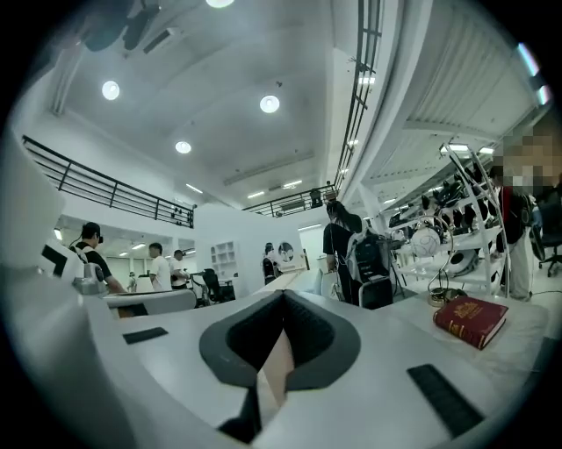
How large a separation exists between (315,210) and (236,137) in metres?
4.312

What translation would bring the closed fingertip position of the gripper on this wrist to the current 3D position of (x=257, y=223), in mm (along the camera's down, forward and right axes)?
(-136, 3929, -811)

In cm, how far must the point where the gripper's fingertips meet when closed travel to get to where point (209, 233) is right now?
491.0

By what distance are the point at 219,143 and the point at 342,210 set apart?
5503 millimetres

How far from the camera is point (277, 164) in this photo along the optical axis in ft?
21.130

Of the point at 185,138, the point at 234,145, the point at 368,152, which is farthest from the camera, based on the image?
the point at 234,145

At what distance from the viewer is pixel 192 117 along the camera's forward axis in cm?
304.5

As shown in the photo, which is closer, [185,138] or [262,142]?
[185,138]

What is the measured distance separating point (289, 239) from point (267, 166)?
4.544 metres

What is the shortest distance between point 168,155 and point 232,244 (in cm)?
439.9

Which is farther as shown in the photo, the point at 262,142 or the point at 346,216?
the point at 262,142

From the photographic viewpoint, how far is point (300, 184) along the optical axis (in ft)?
28.074

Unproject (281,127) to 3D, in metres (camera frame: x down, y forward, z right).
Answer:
(-3.814, 4.433, -0.108)

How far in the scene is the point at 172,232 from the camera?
3.669 metres

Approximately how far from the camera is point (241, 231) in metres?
4.049

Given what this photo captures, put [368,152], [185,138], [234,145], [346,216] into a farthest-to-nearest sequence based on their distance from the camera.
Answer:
[234,145], [185,138], [368,152], [346,216]

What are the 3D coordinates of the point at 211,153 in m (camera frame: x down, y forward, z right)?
(-3.077, 4.818, -3.111)

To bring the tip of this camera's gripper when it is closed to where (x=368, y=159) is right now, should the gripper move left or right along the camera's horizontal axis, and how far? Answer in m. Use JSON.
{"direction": "right", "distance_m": 1.579}

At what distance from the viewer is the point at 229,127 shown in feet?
12.917

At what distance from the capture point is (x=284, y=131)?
15.178 ft

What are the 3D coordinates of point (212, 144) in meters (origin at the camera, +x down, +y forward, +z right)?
(-3.245, 4.380, -2.859)

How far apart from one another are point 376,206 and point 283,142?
4645mm

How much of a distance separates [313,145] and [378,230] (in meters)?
5.078

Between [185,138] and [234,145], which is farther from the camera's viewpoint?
[234,145]

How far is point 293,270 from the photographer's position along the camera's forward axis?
3.420 meters

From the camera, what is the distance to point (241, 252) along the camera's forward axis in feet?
12.853
